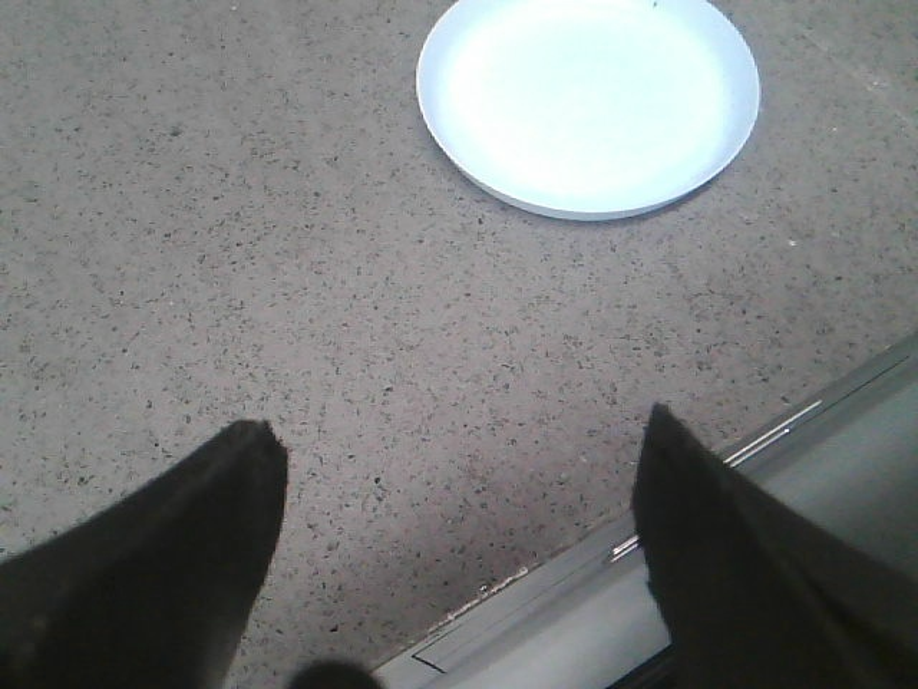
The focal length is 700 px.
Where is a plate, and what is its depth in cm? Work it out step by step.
Location: (581, 108)
Edge pixels: (420, 109), (758, 109)
Size in pixels = 758 - 420 = 338 px
True size: about 17.7 cm
Distance = focal length * true size / size in pixels = 700 * 17.7 / 338 = 36.7 cm
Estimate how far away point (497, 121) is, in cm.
38.9
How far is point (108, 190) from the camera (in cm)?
37.9
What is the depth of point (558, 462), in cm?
30.2
